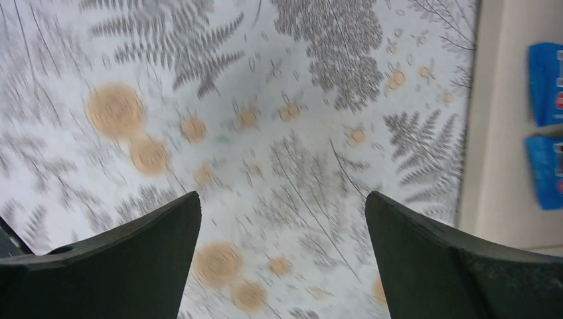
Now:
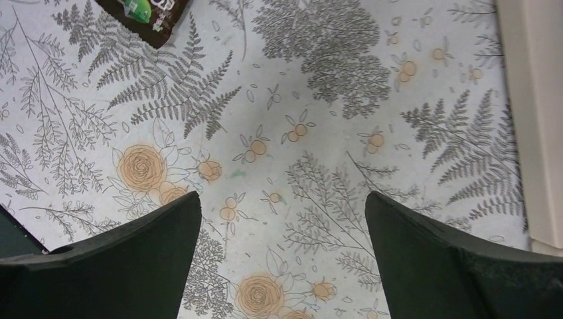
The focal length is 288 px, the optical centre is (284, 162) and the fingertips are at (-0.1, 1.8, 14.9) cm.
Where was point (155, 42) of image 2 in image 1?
out of view
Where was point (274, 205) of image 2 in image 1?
[252, 177]
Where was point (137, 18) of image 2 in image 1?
out of view
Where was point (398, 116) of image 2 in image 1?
[380, 118]
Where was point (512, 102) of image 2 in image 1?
[470, 129]
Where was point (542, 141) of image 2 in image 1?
[485, 165]
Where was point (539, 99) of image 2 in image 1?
[491, 130]
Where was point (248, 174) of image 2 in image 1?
[232, 143]
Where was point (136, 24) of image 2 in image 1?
out of view
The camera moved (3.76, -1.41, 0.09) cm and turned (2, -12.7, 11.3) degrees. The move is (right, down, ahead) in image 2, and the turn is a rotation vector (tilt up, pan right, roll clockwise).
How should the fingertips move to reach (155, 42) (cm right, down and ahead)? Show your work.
Match in image 1: out of view, so can't triangulate
Depth ≈ 20.8 cm
Right of the camera = (x − centre x) × depth / focal length = (155 − 284) × 20.8 / 288 = -9.3 cm
Down from the camera = (y − centre y) × depth / focal length = (42 − 162) × 20.8 / 288 = -8.7 cm
Offset = (right, down, depth) − fingertips = (-9.3, -8.7, 20.8) − (-0.1, 1.8, 14.9) = (-9.2, -10.5, 5.9) cm
Would the fingertips close on that exact spot? no
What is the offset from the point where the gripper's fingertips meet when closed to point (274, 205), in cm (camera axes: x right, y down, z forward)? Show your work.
Match in image 1: (252, 177)
Lens distortion: small
With the camera's turn undone = (252, 177) rotated by (-2, 12.7, -11.3) degrees = (320, 187)
Parallax in x = 320 − 274 = 46 px
Pixels from centre = 320 − 284 = 36 px
Depth = (focal length × move right − pixels from centre × move ahead) / parallax = (288 × 3.76 − 36 × 0.09) / 46 = (1082.88 − 3.24) / 46 = 1079.64 / 46 = 23.5 cm
Right of the camera = (x − centre x) × depth / focal length = (274 − 284) × 23.5 / 288 = -0.8 cm
Down from the camera = (y − centre y) × depth / focal length = (205 − 162) × 23.5 / 288 = 3.5 cm
Offset = (right, down, depth) − fingertips = (-0.8, 3.5, 23.5) − (-0.1, 1.8, 14.9) = (-0.7, 1.7, 8.6) cm
Would the fingertips close on that exact spot? no
